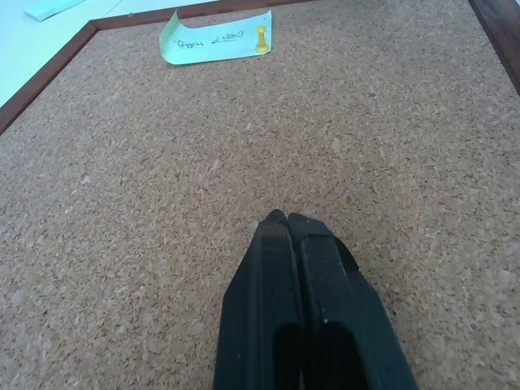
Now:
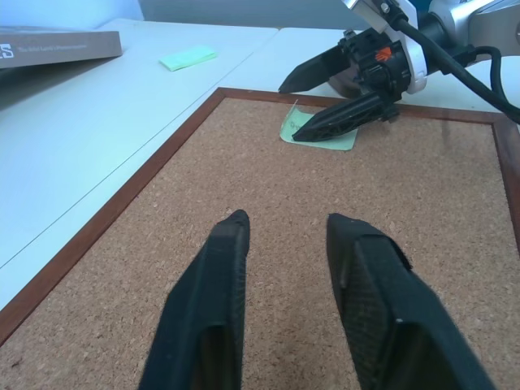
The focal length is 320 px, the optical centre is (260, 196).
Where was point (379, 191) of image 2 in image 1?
[310, 98]
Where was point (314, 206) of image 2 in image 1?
[215, 142]
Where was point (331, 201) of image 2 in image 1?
[239, 130]
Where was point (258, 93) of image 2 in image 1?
[142, 15]
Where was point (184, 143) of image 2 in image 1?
[34, 99]
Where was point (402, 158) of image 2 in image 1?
[340, 47]
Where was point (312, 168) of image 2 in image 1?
[212, 90]
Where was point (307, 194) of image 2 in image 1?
[204, 127]
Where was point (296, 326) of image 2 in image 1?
[181, 358]
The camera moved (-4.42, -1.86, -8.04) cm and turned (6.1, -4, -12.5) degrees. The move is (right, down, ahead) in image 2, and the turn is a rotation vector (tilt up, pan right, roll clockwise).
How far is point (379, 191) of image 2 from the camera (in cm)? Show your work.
In image 1: (310, 98)
Lens distortion: small
Corrected for the turn = (310, 98) rotated by (-6.1, 4, 12.5) degrees = (348, 148)
Parallax in y = 148 − 191 = -43 px
Pixels from centre = 148 − 196 = -48 px
Depth = (focal length × move down − pixels from centre × move ahead) ÷ parallax = (320 × (-1.86) − (-48) × (-8.04)) ÷ (-43) = (-595.2 − 385.92) ÷ (-43) = -981.12 ÷ (-43) = 22.8 cm
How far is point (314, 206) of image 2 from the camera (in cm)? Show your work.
In image 1: (215, 142)
Lens distortion: small
Corrected for the turn = (215, 142) rotated by (-6.1, 4, 12.5) degrees = (247, 171)
Parallax in x = 247 − 314 = -67 px
Pixels from centre = 247 − 260 = -13 px
Depth = (focal length × move right − pixels from centre × move ahead) ÷ parallax = (320 × (-4.42) − (-13) × (-8.04)) ÷ (-67) = (-1414.4 − 104.52) ÷ (-67) = -1518.92 ÷ (-67) = 22.7 cm
